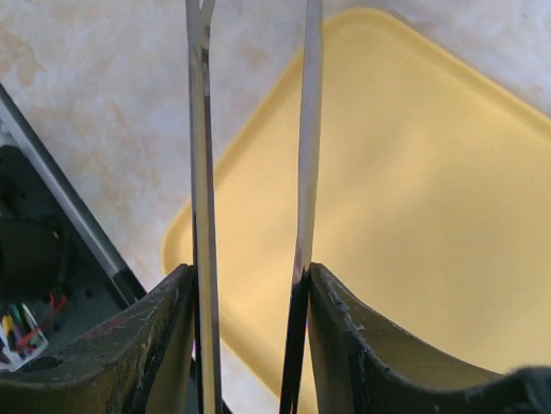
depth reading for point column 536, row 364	24.6 cm.
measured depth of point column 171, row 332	9.6 cm.
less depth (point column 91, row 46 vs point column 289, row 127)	Point column 289, row 127.
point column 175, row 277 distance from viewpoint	12.6 cm.
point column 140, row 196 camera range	33.8 cm.
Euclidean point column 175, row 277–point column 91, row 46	29.8 cm.
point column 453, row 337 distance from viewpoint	26.1 cm.
